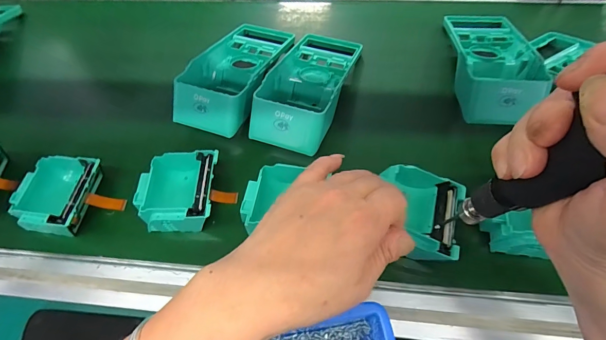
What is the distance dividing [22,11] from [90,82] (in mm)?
199

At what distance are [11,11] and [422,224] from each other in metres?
0.674

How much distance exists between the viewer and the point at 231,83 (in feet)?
1.403

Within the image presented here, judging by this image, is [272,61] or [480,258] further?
[272,61]

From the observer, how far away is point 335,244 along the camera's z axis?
0.202 m

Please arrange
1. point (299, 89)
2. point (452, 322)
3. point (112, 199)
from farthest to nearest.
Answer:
point (299, 89), point (112, 199), point (452, 322)

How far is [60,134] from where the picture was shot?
44.3cm

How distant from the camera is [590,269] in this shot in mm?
169

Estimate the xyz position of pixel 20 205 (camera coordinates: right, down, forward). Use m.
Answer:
(-0.280, 0.035, 0.337)

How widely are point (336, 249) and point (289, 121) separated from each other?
0.179 metres

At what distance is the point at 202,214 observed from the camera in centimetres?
31.6

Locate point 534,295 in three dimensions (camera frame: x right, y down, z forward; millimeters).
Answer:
(199, 108, 293)

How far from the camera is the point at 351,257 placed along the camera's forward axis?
20.0 cm

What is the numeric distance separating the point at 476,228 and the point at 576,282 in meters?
0.138

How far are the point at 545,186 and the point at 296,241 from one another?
14.3 centimetres

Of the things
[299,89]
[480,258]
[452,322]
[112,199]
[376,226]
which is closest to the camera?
[376,226]

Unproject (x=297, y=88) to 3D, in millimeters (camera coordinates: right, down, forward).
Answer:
(-6, -97, 407)

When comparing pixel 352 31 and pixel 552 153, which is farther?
pixel 352 31

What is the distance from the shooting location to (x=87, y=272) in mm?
322

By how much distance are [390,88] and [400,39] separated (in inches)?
3.53

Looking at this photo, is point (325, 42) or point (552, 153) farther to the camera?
point (325, 42)

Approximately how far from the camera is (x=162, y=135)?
456mm

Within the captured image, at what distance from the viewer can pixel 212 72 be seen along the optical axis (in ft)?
1.392
